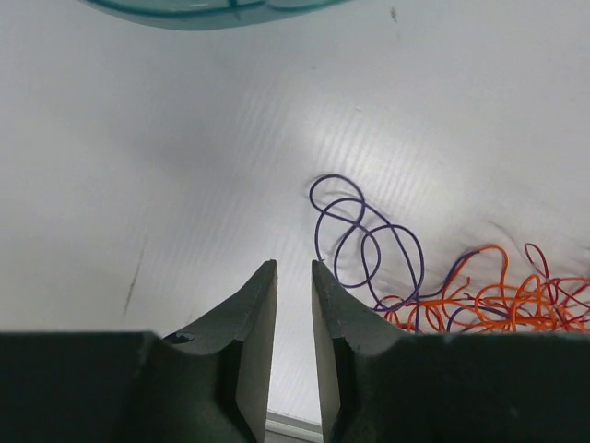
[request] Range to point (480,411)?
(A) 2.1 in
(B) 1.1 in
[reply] (B)
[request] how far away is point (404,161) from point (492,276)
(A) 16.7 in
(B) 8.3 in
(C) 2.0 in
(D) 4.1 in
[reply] (D)
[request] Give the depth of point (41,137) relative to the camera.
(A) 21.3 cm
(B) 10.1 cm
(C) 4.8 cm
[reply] (A)
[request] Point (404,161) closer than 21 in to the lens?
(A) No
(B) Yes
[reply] (B)
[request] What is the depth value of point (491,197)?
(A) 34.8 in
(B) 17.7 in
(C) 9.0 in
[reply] (C)
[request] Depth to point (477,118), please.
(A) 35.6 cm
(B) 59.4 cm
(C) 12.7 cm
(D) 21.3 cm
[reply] (D)
